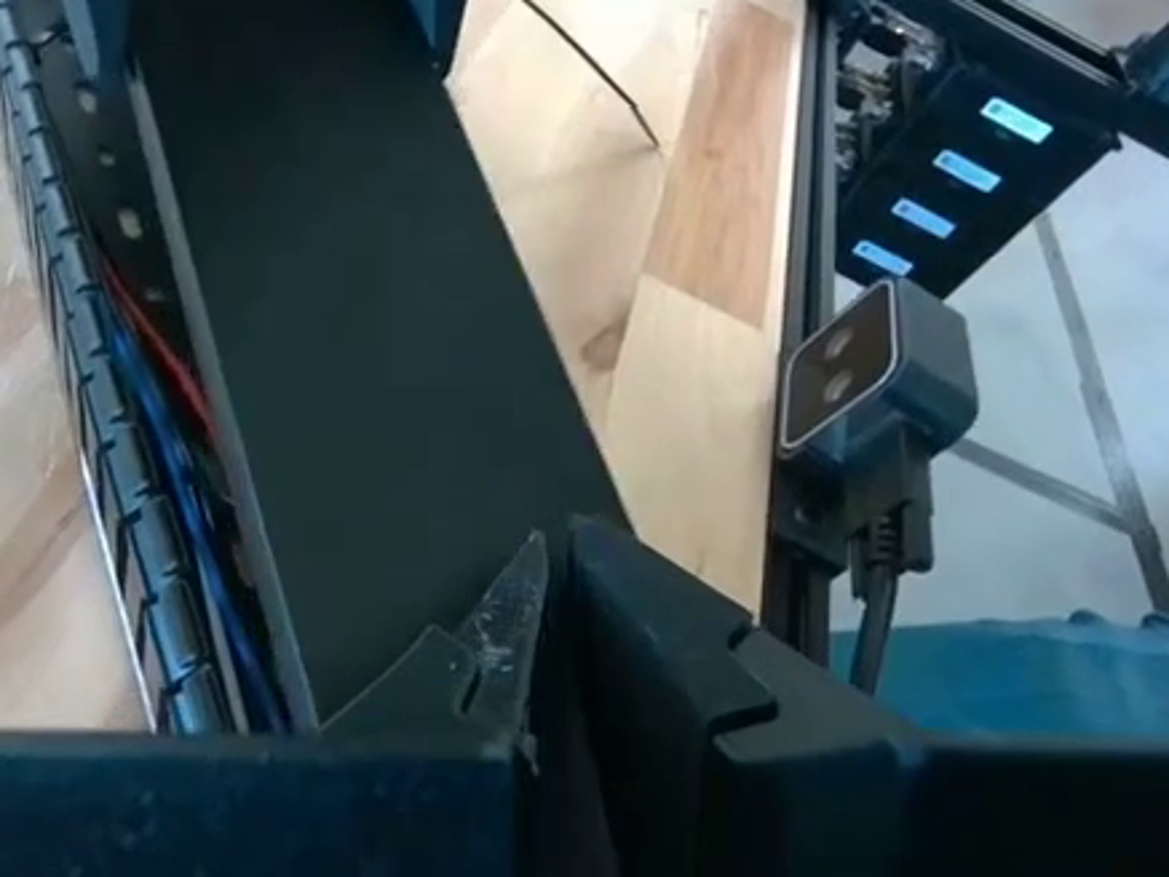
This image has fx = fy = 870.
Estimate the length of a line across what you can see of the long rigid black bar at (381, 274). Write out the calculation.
True size ≈ 4.9 cm
Opposite edges: (193, 326), (508, 240)
Apparent size = √((508 - 193)² + (326 - 240)²) = 327 px
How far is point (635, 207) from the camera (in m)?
0.31
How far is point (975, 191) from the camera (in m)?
0.60
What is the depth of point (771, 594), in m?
0.23
